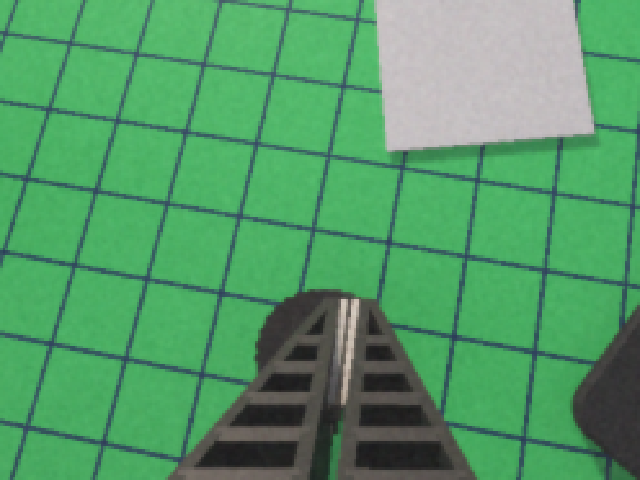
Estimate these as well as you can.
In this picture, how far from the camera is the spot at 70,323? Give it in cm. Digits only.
21.6

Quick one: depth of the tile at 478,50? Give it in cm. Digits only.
19.6

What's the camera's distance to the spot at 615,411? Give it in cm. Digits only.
17.4

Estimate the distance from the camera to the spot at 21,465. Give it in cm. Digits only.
21.4

